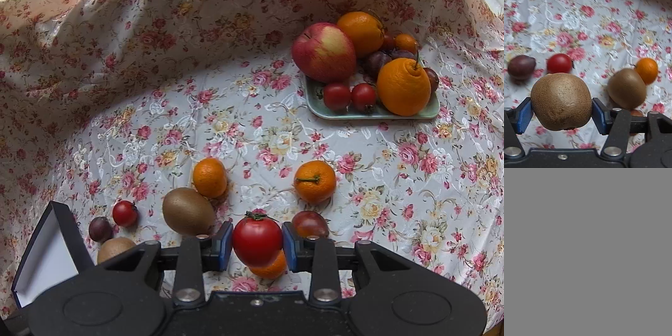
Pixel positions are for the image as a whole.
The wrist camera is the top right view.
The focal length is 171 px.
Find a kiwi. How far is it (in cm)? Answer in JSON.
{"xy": [561, 101], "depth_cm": 12.1}
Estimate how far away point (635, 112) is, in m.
0.21
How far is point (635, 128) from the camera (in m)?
0.09
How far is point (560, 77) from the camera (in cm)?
13.3
